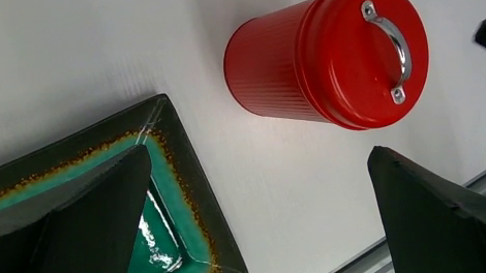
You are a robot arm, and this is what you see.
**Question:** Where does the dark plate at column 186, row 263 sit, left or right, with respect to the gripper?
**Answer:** left

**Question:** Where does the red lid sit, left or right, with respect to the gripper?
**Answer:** right

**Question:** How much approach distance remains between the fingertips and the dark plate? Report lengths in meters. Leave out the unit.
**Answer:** 0.049

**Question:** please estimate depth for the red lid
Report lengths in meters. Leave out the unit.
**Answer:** 0.271

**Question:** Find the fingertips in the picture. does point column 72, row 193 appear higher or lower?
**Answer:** lower

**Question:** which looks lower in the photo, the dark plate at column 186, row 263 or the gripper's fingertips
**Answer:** the dark plate at column 186, row 263

